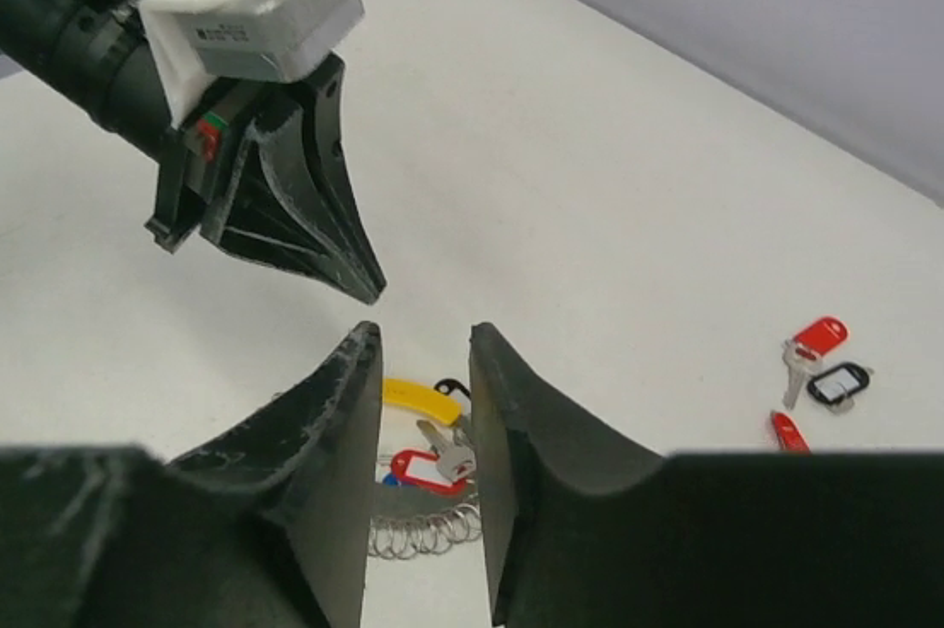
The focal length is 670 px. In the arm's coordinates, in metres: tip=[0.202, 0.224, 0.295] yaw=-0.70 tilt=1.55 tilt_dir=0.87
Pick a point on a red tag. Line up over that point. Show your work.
Red tag: pixel (413, 466)
Spot straight below the gripper: (427, 600)
Offset right in the picture ≈ -0.009 m
Offset up in the picture ≈ 0.077 m
Picture right, in the arm's axes = (cos(yaw), sin(yaw)) = (cos(-0.70), sin(-0.70)) = (0.765, -0.644)
Picture up, in the arm's axes = (-sin(yaw), cos(yaw)) = (0.644, 0.765)
Move = offset right * picture right + offset up * picture up = -0.009 * (0.765, -0.644) + 0.077 * (0.644, 0.765) = (0.043, 0.065) m
New position = tip + move = (0.202, 0.224) + (0.043, 0.065) = (0.245, 0.289) m
Length of the move = sqrt(0.043^2 + 0.065^2) = 0.078 m
Lined up before the move (within 0.02 m)? 0.078 >= 0.02, so no
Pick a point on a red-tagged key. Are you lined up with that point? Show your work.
Red-tagged key: pixel (827, 333)
Spot straight below the gripper: (427, 600)
Offset right in the picture ≈ 0.290 m
Offset up in the picture ≈ 0.175 m
Picture right, in the arm's axes = (cos(yaw), sin(yaw)) = (cos(-0.70), sin(-0.70)) = (0.765, -0.644)
Picture up, in the arm's axes = (-sin(yaw), cos(yaw)) = (0.644, 0.765)
Move = offset right * picture right + offset up * picture up = 0.290 * (0.765, -0.644) + 0.175 * (0.644, 0.765) = (0.335, -0.053) m
New position = tip + move = (0.202, 0.224) + (0.335, -0.053) = (0.537, 0.171) m
Length of the move = sqrt(0.335^2 + (-0.053)^2) = 0.339 m
Lined up (within 0.02 m)? 0.339 >= 0.02, so no
